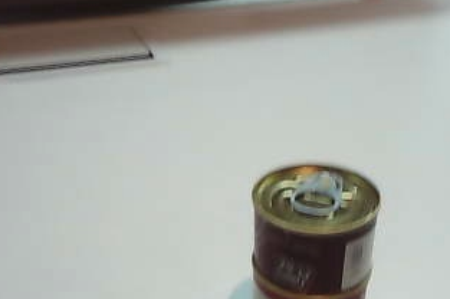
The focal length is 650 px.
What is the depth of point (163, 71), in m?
0.58
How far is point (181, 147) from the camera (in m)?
0.46
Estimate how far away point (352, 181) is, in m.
0.28
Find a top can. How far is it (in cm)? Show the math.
Location: (312, 197)
Endpoints: (253, 199), (378, 199)
Size in pixels = 378 - 253 = 125 px
Actual size ≈ 5.2 cm
Distance = focal length × actual size / size in pixels = 650 × 5.2 / 125 = 27.0 cm
